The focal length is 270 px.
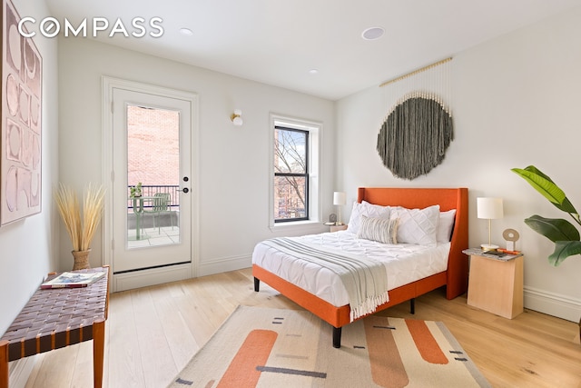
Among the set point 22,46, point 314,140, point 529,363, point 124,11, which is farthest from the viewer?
point 314,140

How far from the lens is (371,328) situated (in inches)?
90.7

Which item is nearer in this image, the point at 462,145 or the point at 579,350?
the point at 579,350

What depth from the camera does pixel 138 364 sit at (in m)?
1.83

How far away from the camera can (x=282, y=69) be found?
3.66m

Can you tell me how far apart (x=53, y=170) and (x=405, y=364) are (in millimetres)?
3389

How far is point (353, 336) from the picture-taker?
2170 millimetres

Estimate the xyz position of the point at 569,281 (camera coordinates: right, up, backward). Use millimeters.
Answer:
(2542, -794, -2475)

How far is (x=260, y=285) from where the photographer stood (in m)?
3.27

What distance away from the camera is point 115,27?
8.86ft

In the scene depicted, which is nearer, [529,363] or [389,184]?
[529,363]

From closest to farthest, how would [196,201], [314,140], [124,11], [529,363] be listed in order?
[529,363]
[124,11]
[196,201]
[314,140]

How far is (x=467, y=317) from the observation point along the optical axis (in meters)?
2.54

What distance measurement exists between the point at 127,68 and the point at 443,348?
13.5 ft

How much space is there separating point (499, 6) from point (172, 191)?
3.83 m

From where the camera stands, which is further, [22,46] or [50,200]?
[50,200]

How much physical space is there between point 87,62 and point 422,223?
409cm

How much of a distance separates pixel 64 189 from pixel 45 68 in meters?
1.16

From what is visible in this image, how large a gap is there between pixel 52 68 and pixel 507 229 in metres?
4.71

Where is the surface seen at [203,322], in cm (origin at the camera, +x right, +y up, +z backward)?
(-77, -114, -241)

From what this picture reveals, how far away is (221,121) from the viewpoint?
377 centimetres

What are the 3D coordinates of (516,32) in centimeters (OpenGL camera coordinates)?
(229, 164, -276)

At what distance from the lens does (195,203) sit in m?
3.56
